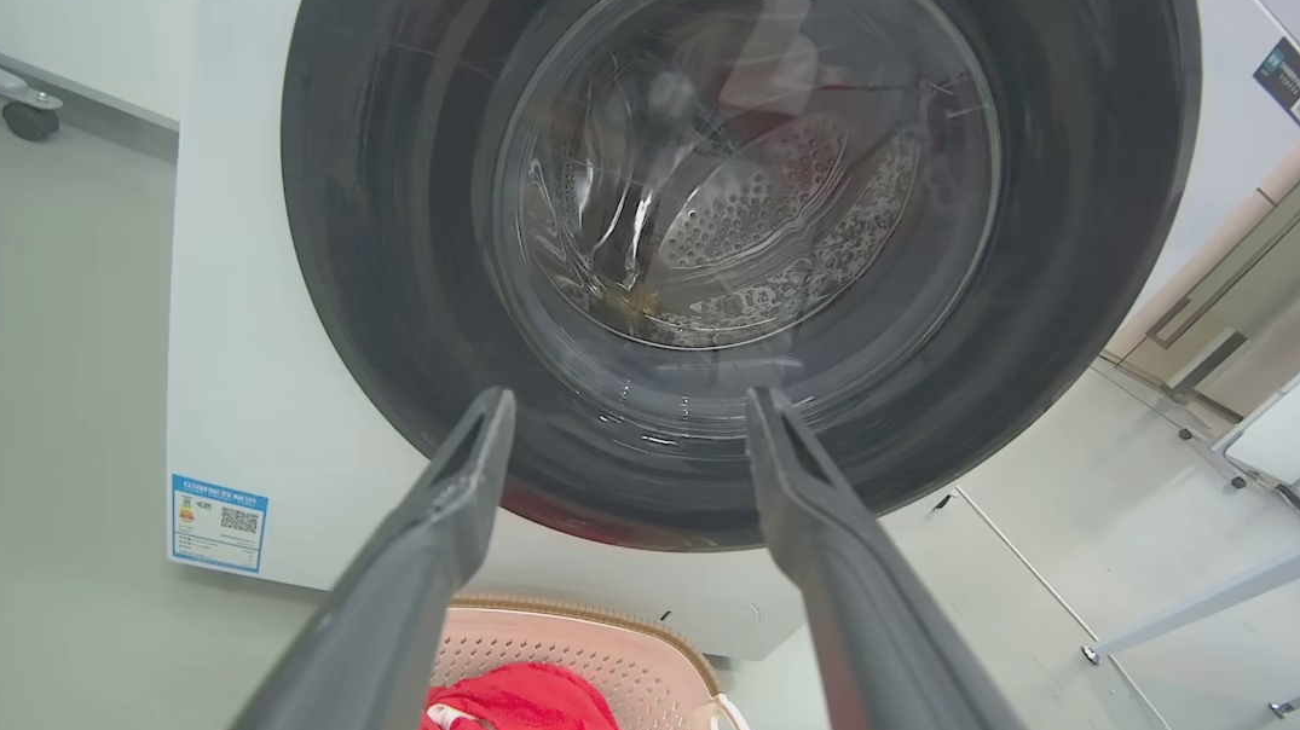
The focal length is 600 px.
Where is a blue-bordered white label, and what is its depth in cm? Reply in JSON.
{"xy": [218, 514], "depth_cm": 47.1}
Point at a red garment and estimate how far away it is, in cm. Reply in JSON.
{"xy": [535, 701], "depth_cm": 47.5}
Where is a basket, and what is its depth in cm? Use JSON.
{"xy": [637, 661], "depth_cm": 52.3}
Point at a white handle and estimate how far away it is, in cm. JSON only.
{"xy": [728, 710], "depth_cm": 47.4}
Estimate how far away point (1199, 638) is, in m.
1.32
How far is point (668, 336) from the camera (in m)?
0.42
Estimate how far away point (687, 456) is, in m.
0.44
